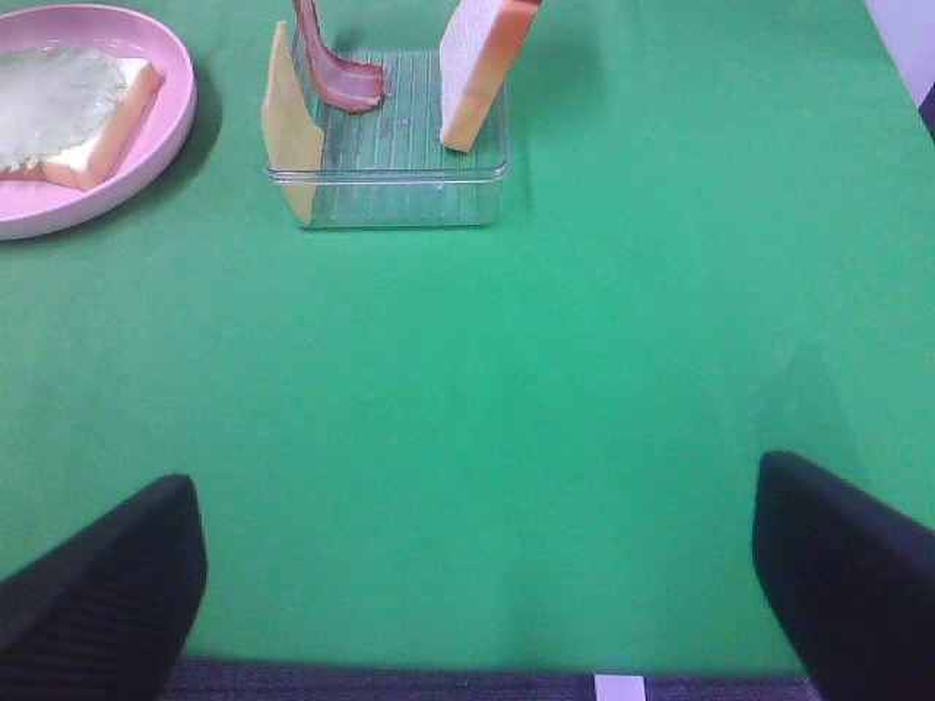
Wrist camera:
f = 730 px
If the pink plate located at x=34, y=208 were pushed to the left in the image, would it end up nearer the photo's centre?
no
If the gripper pushed the bacon strip located at x=345, y=83 sideways away from itself, which way would the bacon strip located at x=345, y=83 slide, left or right, from the camera's view?
left
Starting from the centre of the picture, which direction leads toward the pink plate located at x=34, y=208, right or left?
left
